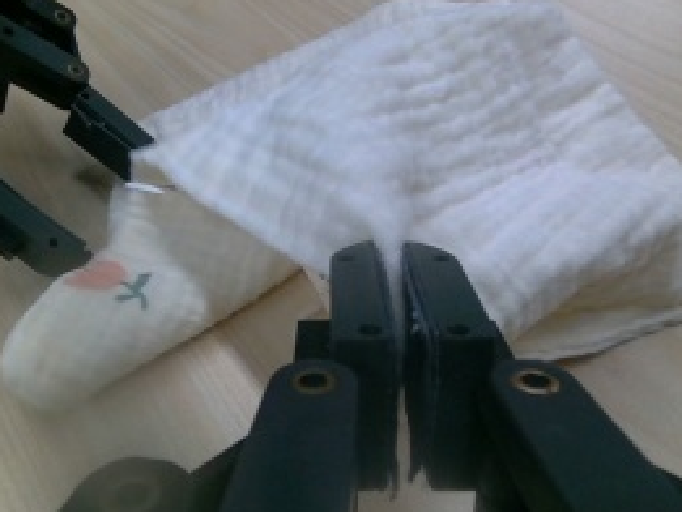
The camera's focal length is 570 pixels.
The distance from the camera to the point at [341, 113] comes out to 15.5 cm.
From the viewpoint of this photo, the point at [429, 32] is 17.0 cm away.
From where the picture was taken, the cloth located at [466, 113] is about 16.8 cm away.
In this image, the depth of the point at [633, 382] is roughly 15.2 cm.
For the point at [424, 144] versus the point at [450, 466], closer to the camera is the point at [450, 466].
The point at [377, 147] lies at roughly 14.5 cm from the camera.
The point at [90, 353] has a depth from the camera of 16.0 cm.
